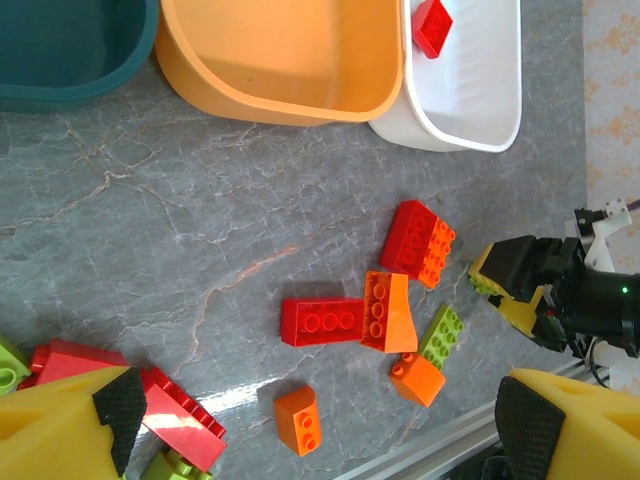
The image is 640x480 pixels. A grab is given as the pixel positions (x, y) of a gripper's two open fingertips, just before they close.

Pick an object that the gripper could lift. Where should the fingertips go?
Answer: [[274, 456], [320, 378]]

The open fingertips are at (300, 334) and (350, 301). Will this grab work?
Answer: No

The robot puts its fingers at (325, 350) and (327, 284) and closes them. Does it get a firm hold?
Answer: Yes

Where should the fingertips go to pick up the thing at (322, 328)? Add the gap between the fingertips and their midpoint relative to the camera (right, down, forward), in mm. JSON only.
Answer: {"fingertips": [[316, 353], [319, 283]], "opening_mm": 54, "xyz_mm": [2, 60, 304]}

